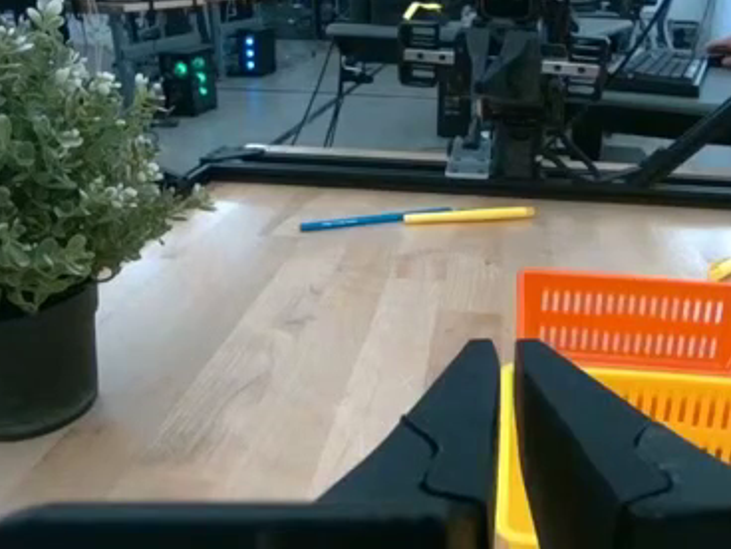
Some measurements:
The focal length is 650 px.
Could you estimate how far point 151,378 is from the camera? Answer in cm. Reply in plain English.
The depth of point 151,378 is 42 cm.

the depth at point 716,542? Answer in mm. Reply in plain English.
Measured from the camera, point 716,542 is 40 mm away.

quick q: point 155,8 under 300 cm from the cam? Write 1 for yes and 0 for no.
0

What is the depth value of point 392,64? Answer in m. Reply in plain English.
Point 392,64 is at a depth of 1.19 m.

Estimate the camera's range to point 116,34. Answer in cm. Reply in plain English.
Along the camera's viewing axis, point 116,34 is 443 cm out.

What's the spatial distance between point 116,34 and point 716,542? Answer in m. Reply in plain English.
Point 116,34 and point 716,542 are 4.96 m apart.

